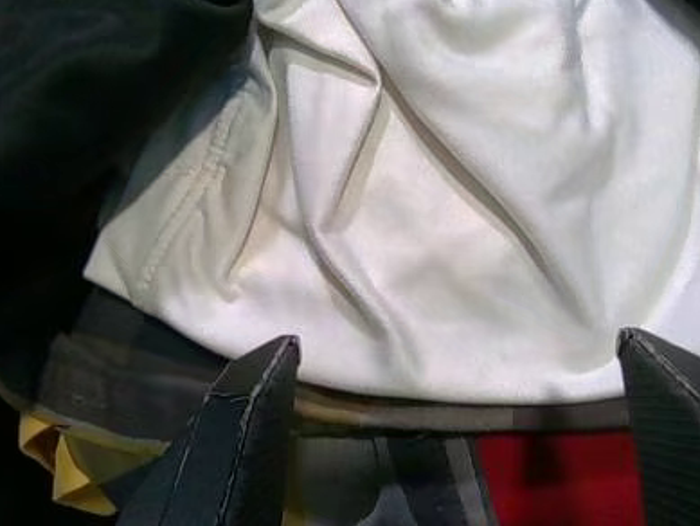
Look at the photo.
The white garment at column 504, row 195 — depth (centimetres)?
Roughly 15.2cm.

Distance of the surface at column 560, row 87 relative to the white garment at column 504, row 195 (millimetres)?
About 26mm apart.

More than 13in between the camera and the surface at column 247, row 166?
no

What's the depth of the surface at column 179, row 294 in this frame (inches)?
6.8in from the camera.

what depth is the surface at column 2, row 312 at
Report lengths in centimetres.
About 18.4cm from the camera.

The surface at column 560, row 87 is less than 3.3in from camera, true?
no

